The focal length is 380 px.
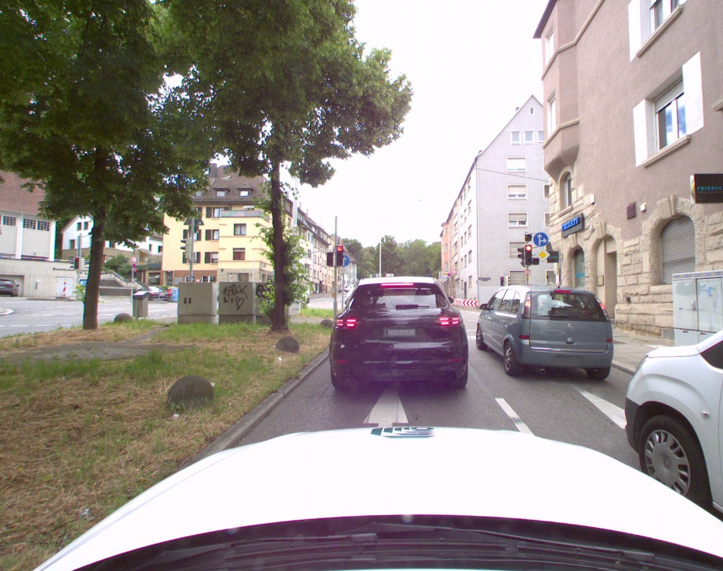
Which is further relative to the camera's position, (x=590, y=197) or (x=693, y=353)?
(x=590, y=197)

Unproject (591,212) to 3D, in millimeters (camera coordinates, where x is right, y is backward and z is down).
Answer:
(8377, -13189, -2606)

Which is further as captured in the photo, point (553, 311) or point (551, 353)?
point (553, 311)

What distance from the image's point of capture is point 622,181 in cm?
1130

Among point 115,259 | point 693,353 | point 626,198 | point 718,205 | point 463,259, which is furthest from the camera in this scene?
point 115,259

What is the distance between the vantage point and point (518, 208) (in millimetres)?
34902

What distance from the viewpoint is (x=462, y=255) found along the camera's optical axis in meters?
46.7

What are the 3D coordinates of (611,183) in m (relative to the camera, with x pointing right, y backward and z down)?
(8.28, -11.94, -3.33)

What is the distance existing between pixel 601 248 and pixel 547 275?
23709 millimetres

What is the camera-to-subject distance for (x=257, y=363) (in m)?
6.55

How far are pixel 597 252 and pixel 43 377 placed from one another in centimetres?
1508

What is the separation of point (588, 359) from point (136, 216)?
10044 millimetres

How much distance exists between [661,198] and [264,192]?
1036 centimetres

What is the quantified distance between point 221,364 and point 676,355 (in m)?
6.10

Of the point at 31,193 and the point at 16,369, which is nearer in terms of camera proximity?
the point at 16,369

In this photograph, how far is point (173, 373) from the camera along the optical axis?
573 cm

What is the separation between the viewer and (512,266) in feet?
114

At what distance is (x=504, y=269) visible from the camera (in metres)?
34.8

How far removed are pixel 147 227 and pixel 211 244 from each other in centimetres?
4531

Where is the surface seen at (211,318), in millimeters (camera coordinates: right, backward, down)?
(-4838, -13134, 1062)

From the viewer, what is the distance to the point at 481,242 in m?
35.3

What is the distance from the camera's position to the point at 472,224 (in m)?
38.9

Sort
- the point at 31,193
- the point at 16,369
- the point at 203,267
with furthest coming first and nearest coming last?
the point at 203,267, the point at 31,193, the point at 16,369
